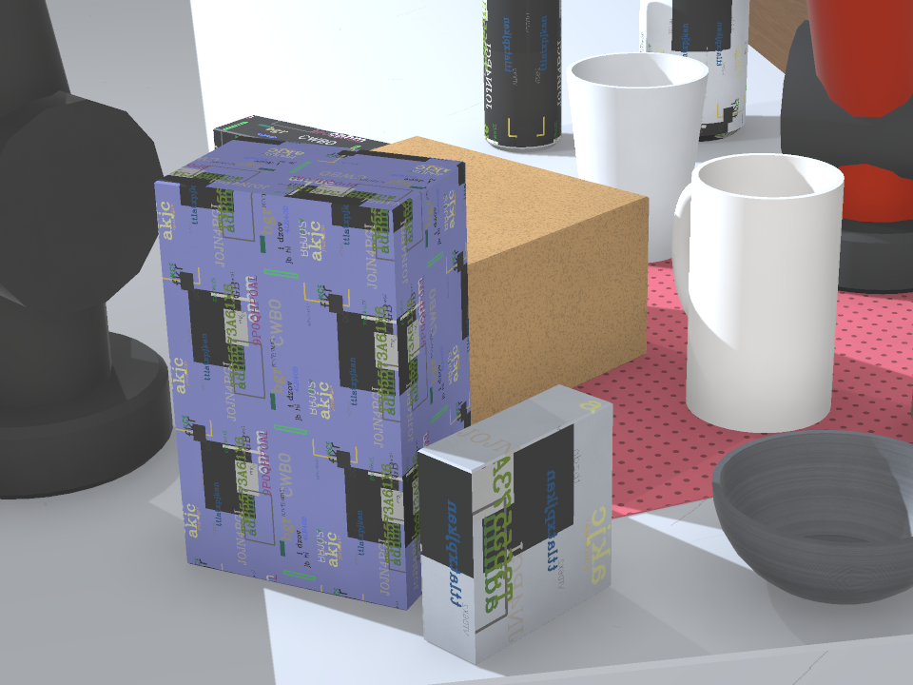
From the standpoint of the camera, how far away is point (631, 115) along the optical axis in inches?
41.74

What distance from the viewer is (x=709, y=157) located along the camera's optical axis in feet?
4.234

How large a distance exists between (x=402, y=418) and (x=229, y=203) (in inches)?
4.07

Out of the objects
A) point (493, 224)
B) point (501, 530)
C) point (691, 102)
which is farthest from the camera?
point (691, 102)

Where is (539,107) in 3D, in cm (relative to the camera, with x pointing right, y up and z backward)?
(5.6, 15.8, -129.6)

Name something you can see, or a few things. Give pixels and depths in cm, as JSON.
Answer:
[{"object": "box", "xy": [313, 357], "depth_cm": 72.7}, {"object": "cup", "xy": [639, 128], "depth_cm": 106.3}]

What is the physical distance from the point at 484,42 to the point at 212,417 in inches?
23.52

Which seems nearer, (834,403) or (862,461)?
(862,461)

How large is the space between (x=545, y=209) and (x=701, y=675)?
28.9cm

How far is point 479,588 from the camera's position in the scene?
0.705 meters

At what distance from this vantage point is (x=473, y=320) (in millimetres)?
876

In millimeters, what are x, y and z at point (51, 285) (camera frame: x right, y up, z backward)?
(-173, 24, -821)

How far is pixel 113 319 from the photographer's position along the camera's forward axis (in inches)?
41.13

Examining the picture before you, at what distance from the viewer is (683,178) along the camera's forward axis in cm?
109.0

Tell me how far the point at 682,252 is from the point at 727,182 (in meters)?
0.054

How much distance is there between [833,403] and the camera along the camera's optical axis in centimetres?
92.2

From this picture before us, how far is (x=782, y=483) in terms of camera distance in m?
0.799
